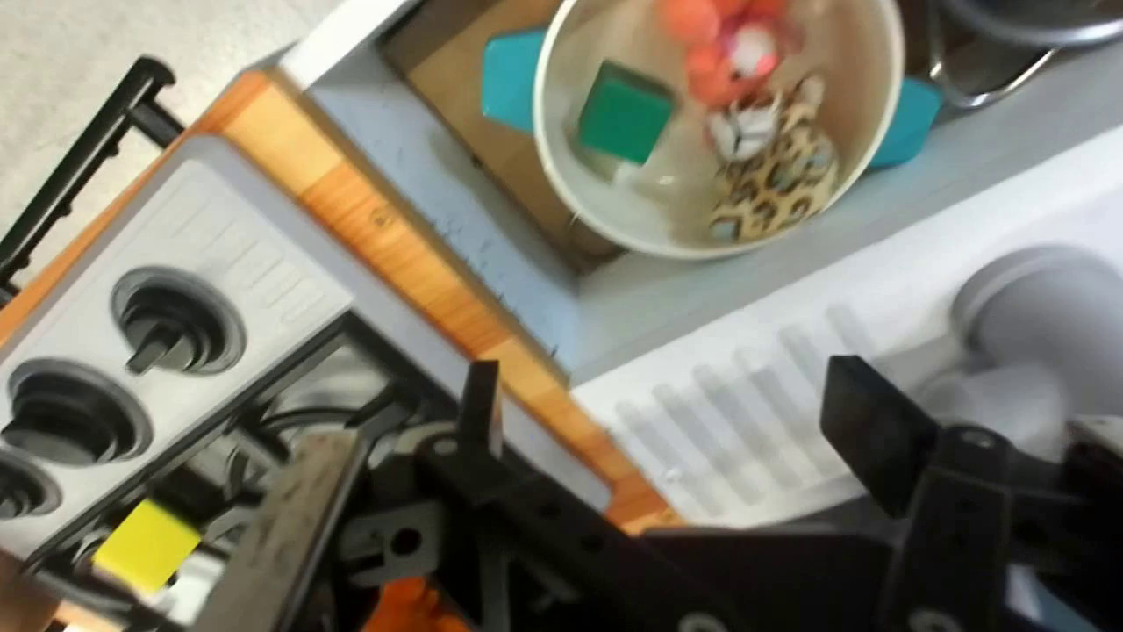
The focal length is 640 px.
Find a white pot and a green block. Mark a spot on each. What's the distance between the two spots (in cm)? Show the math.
White pot: pixel (681, 206), depth ≈ 26.9 cm
Green block: pixel (625, 112), depth ≈ 25.7 cm
Difference across the image ≈ 4.3 cm
Depth difference = 26.9 - 25.7 = 1.2 cm
Total distance = √(difference across the image² + depth difference²) = √(4.3² + 1.2²) = 4.5 cm
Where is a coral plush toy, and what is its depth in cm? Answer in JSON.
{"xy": [712, 53], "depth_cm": 24.4}
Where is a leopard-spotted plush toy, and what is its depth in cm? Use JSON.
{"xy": [781, 179], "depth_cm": 24.3}
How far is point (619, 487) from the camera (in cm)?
29.7
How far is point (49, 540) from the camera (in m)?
0.328
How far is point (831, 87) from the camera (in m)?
0.246
